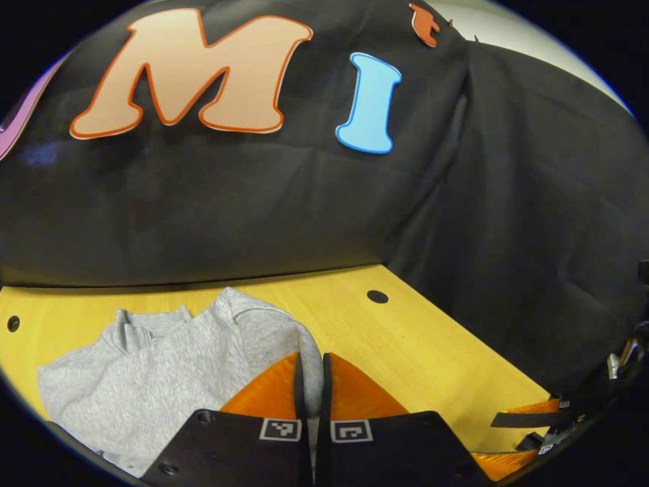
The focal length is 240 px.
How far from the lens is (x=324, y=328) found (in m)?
0.387

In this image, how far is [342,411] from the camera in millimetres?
71

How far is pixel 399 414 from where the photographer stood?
0.067 m

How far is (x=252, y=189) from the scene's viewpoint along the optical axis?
36.5 cm

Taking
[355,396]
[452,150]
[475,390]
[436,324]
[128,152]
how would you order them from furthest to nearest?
1. [452,150]
2. [436,324]
3. [475,390]
4. [128,152]
5. [355,396]

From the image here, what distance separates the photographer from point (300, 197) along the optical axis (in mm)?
417

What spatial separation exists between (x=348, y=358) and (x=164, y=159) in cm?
43.7

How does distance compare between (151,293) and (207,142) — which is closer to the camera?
(207,142)

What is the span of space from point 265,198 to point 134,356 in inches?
13.53

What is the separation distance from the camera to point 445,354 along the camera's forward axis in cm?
36.6

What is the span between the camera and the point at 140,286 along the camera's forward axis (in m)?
0.344

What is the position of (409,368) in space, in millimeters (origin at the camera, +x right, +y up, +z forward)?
(142, -230, 325)

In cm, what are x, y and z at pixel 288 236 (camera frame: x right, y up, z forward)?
(-6.7, 1.6, 44.2)

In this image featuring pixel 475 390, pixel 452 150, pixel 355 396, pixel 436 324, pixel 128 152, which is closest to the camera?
pixel 355 396

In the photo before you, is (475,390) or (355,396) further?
(475,390)

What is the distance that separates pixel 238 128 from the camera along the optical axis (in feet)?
0.994

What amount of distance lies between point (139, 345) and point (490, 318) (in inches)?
33.69

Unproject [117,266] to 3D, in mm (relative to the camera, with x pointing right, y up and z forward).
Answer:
(-350, -38, 290)

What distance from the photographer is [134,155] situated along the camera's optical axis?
9.31 inches

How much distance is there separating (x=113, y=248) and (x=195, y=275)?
0.536 ft

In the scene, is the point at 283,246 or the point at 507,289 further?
the point at 507,289

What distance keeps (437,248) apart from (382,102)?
0.447 metres

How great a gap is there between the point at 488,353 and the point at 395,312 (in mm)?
247
